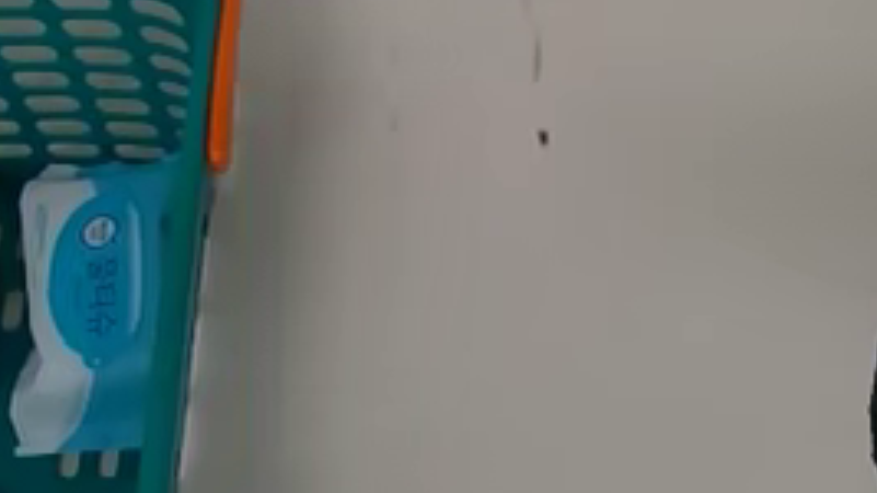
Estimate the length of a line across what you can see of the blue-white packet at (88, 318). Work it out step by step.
Actual size ~ 12.8 cm
Endpoints: (82, 451), (96, 169)
Apparent size = sqrt((96 - 82)**2 + (451 - 169)**2) = 282 px
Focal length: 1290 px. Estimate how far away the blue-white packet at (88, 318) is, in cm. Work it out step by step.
Depth = focal length * actual size / apparent size = 1290 * 12.8 / 282 = 58.6 cm
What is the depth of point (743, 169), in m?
0.501
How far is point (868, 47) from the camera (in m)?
0.527
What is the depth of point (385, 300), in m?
0.474
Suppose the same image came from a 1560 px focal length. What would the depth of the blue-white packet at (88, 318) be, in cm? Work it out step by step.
Depth = focal length * actual size / apparent size = 1560 * 12.8 / 282 = 70.8 cm
